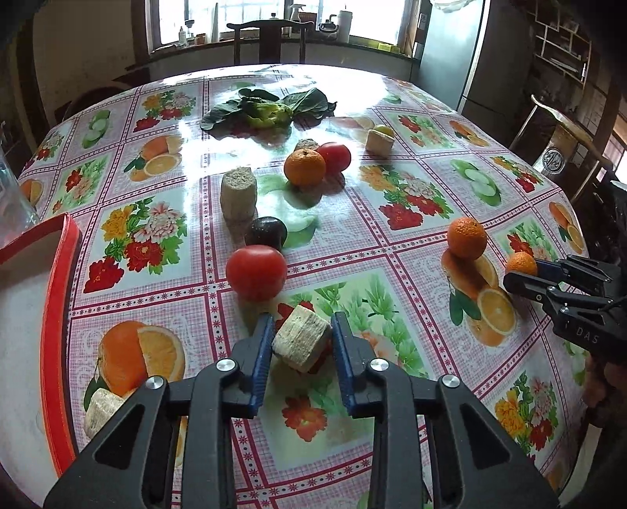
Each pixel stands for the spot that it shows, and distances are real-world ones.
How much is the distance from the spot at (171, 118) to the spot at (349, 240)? around 29.5 centimetres
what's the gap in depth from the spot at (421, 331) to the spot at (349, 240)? around 3.9 centimetres
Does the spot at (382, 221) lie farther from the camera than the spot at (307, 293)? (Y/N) Y
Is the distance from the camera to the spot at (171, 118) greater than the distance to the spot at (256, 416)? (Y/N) Y
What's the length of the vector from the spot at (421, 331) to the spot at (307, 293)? around 7.6 centimetres
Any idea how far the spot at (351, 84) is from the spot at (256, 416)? around 48.4 centimetres
